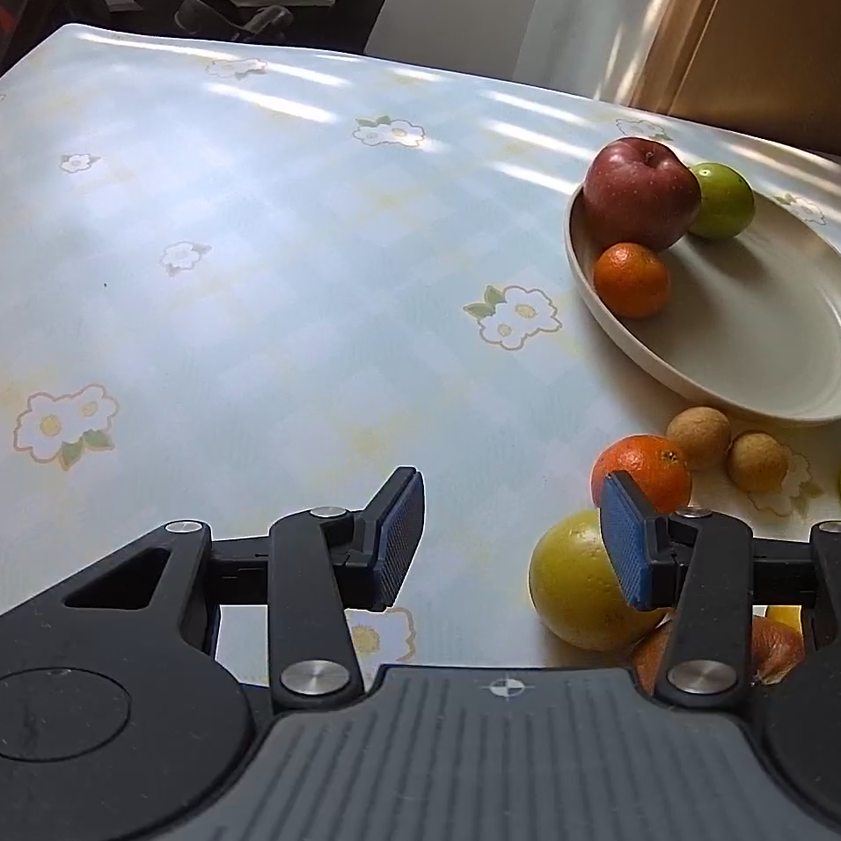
Carrying the glossy red apple at pixel x=640, y=191 to the cream plate at pixel x=767, y=325 means a horizontal move to the right in the frame.
to get centred horizontally in the frame, the smaller round green fruit at pixel x=728, y=202 needs to go left.
Toward the glossy red apple at pixel x=640, y=191, the cream plate at pixel x=767, y=325 must move in the image in this vertical direction: up.
